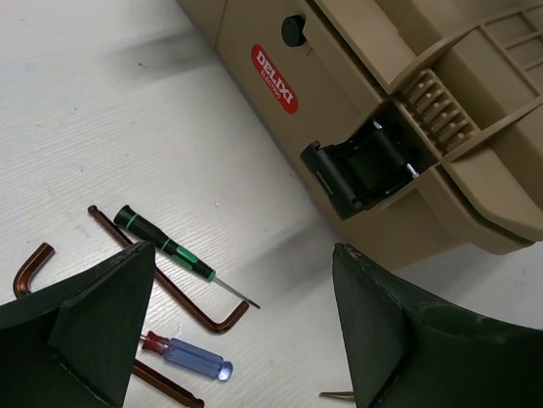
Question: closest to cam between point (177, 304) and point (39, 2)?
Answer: That would be point (177, 304).

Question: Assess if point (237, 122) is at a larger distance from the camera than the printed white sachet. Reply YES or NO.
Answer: I don't see a printed white sachet.

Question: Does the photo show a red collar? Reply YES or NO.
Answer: YES.

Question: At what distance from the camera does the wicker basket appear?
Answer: I don't see the wicker basket anywhere in the frame.

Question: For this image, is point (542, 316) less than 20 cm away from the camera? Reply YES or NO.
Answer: NO.

